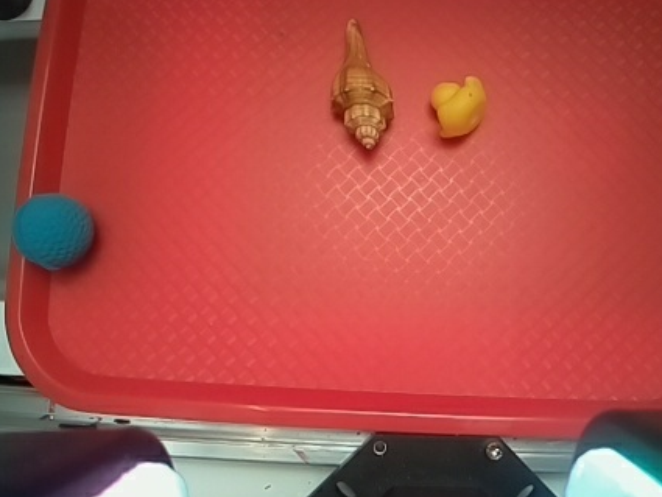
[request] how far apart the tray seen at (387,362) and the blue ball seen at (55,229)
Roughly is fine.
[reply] approx 210 mm
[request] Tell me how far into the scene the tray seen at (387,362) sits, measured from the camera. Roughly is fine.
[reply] 304 mm or so.
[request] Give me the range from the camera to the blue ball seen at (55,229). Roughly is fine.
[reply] Looks like 304 mm.
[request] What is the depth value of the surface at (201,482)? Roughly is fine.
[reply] The surface at (201,482) sits about 314 mm away.
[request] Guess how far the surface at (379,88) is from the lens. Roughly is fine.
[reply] Maybe 314 mm.
